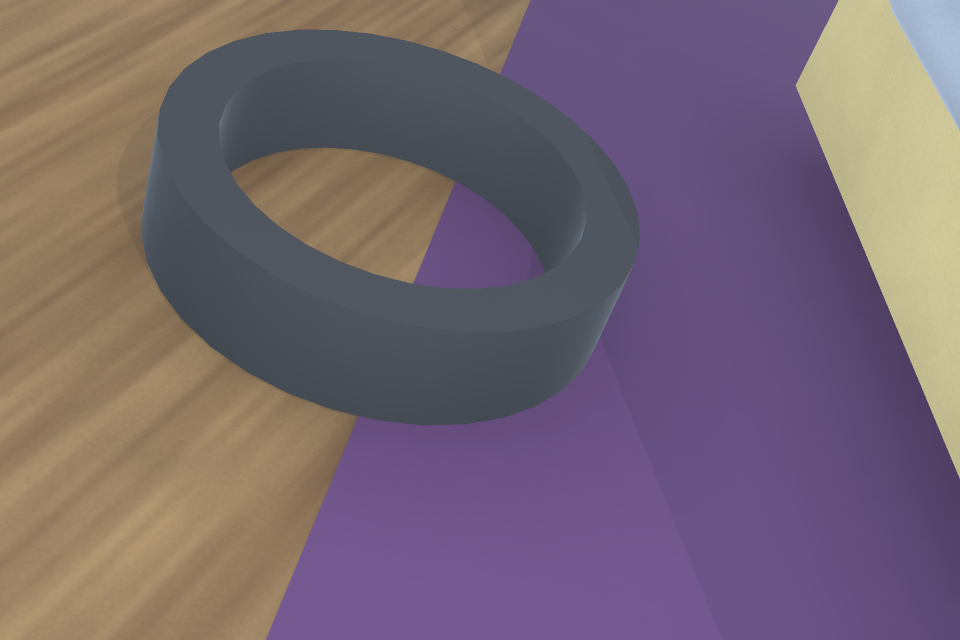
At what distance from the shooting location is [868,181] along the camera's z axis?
1.054 ft

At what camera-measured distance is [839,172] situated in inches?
13.25

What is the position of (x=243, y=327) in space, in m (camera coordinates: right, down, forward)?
(-0.043, 0.001, 0.248)

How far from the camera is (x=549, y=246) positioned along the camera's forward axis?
301 mm

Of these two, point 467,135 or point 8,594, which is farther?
point 467,135

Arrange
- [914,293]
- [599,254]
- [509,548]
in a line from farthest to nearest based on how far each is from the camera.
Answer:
1. [914,293]
2. [599,254]
3. [509,548]

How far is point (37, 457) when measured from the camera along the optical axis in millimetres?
225

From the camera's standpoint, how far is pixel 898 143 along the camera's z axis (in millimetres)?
311

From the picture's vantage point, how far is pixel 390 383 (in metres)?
0.25

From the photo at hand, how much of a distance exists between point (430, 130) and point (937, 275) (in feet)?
0.38

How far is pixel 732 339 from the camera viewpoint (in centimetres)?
30.5

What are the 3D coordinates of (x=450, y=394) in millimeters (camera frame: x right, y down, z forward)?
(-5, 14, 252)

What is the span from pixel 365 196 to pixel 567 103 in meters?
0.08

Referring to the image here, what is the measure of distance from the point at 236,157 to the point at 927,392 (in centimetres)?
15.3

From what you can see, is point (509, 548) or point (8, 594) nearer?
point (8, 594)

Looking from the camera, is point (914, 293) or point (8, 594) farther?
point (914, 293)

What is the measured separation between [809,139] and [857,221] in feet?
0.23

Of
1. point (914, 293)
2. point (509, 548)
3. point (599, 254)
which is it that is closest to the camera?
point (509, 548)

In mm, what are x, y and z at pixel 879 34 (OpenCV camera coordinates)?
(96, -69, 330)

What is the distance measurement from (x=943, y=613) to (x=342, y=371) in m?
0.12

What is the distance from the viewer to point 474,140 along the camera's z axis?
31.2 centimetres

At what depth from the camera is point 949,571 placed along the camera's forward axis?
0.878ft

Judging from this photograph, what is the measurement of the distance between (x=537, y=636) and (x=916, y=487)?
0.10 m
